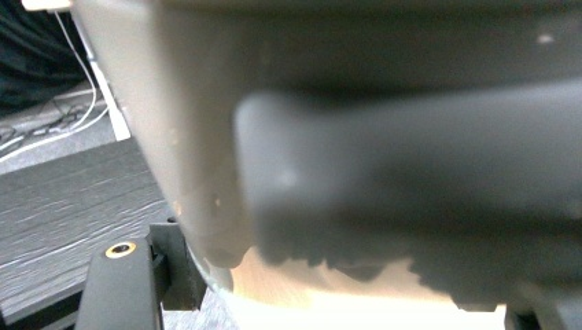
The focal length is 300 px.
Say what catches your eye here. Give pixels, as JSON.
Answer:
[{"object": "grey cup", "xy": [206, 138]}]

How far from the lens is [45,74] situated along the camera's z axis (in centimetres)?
172.9

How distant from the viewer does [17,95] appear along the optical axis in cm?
169.0

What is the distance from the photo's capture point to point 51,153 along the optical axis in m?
1.56

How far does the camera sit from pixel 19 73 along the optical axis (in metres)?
1.65

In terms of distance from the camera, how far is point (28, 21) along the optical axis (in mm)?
1571

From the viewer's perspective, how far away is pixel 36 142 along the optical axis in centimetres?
163.5

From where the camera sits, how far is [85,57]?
1816mm
